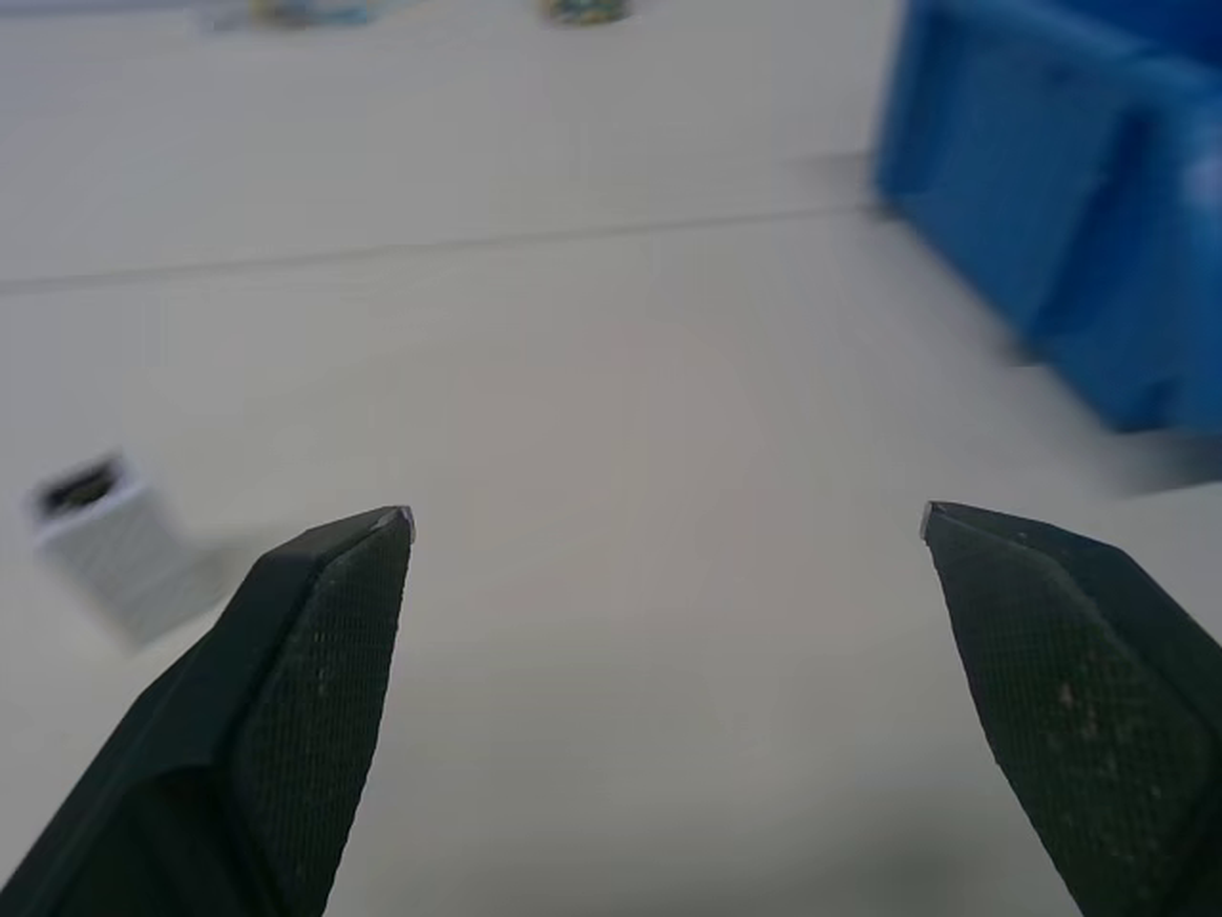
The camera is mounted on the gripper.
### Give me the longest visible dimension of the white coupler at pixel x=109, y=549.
3.9 centimetres

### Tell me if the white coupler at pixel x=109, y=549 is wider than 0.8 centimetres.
yes

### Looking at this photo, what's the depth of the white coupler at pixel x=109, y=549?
14.2 centimetres

